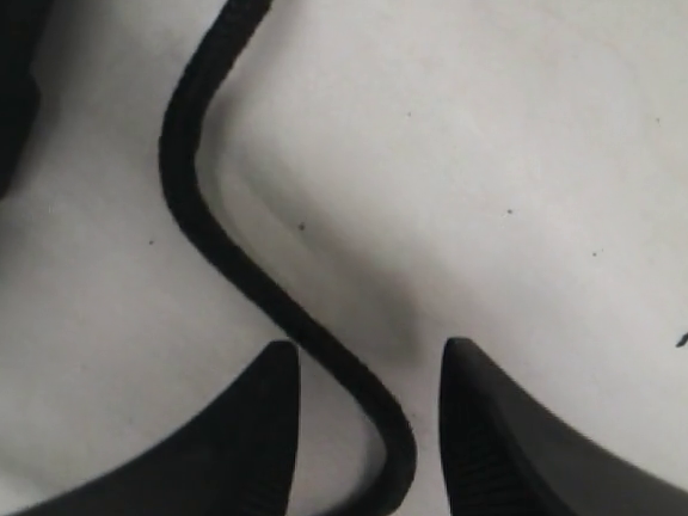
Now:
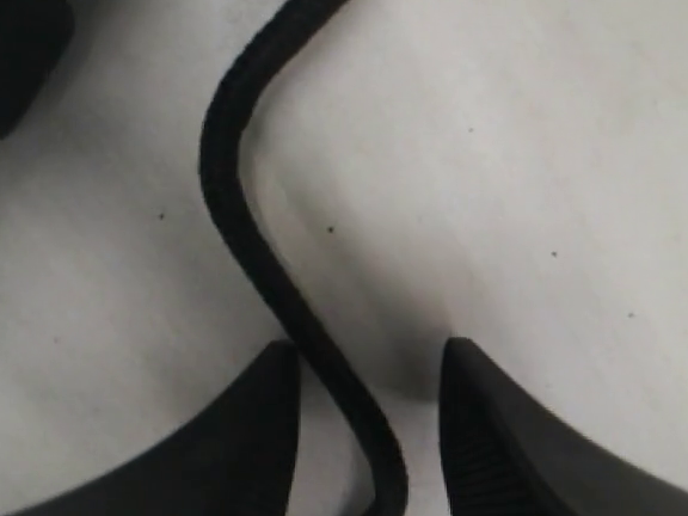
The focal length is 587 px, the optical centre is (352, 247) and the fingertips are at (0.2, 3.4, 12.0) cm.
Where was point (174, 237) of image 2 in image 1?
[166, 258]
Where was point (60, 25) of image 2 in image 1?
[28, 101]
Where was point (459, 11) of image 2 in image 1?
[377, 7]
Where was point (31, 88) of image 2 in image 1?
[13, 154]
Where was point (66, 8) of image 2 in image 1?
[31, 83]
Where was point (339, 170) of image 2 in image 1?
[298, 169]
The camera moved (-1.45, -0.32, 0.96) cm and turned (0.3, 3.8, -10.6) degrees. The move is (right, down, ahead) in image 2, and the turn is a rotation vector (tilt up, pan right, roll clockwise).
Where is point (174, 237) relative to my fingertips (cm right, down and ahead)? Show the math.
In image 1: (166, 258)
Lens distortion: small
Without the rotation = (166, 258) rotated by (-0.3, -3.8, 10.6) degrees = (123, 222)
Parallax in x = 123 − 174 = -51 px
Pixels from centre = 123 − 352 = -229 px
Depth = (focal length × move right − pixels from centre × move ahead) ÷ parallax = (587 × (-1.45) − (-229) × 0.96) ÷ (-51) = (-851.15 − (-219.84)) ÷ (-51) = -631.31 ÷ (-51) = 12.4 cm
Right of the camera = (x − centre x) × depth ÷ focal length = (174 − 352) × 12.4 ÷ 587 = -3.8 cm
Down from the camera = (y − centre y) × depth ÷ focal length = (237 − 247) × 12.4 ÷ 587 = -0.2 cm
Offset = (right, down, depth) − fingertips = (-3.8, -0.2, 12.4) − (0.2, 3.4, 12.0) = (-4.0, -3.6, 0.4) cm
Between the fingers? no
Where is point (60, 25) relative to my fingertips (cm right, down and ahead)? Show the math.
In image 1: (28, 101)
Lens distortion: small
Without the rotation = (28, 101) rotated by (-0.3, -3.8, 10.6) degrees = (10, 36)
Parallax in x = 10 − 60 = -50 px
Pixels from centre = 10 − 352 = -342 px
Depth = (focal length × move right − pixels from centre × move ahead) ÷ parallax = (587 × (-1.45) − (-342) × 0.96) ÷ (-50) = (-851.15 − (-328.32)) ÷ (-50) = -522.83 ÷ (-50) = 10.5 cm
Right of the camera = (x − centre x) × depth ÷ focal length = (60 − 352) × 10.5 ÷ 587 = -5.2 cm
Down from the camera = (y − centre y) × depth ÷ focal length = (25 − 247) × 10.5 ÷ 587 = -4.0 cm
Offset = (right, down, depth) − fingertips = (-5.2, -4.0, 10.5) − (0.2, 3.4, 12.0) = (-5.4, -7.4, -1.5) cm
Between the fingers? no
